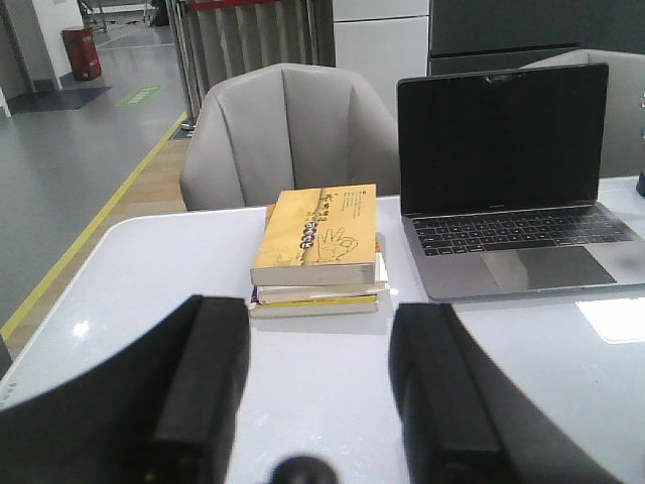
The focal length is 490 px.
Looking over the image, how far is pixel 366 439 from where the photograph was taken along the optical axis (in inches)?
17.12

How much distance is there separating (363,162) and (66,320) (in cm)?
65.5

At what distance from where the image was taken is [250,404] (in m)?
0.477

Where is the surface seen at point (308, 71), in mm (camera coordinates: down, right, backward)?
(-326, -32, -1091)

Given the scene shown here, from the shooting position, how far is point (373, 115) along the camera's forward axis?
1.045 metres

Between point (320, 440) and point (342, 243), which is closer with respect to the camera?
point (320, 440)

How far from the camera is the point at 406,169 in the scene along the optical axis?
2.438 ft

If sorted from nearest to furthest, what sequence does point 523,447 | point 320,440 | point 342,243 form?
1. point 523,447
2. point 320,440
3. point 342,243

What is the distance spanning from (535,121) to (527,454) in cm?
73.5

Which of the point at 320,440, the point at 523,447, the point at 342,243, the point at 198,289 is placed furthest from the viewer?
the point at 198,289

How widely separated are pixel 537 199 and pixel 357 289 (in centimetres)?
36.0

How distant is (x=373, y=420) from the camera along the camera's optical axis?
450 mm

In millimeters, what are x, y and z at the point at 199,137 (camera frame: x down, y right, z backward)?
(-168, -256, -1019)

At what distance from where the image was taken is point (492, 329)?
0.544 metres

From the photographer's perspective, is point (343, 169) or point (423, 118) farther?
point (343, 169)

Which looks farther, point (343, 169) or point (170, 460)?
point (343, 169)

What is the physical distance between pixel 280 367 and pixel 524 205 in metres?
0.465

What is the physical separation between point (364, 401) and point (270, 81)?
0.788 meters

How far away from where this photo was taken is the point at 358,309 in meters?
0.580

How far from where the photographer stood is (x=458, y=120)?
2.364 feet

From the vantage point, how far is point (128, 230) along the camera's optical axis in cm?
81.2

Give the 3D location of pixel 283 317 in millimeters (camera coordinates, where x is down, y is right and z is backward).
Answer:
(116, -47, -588)

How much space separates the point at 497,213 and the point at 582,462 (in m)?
0.724
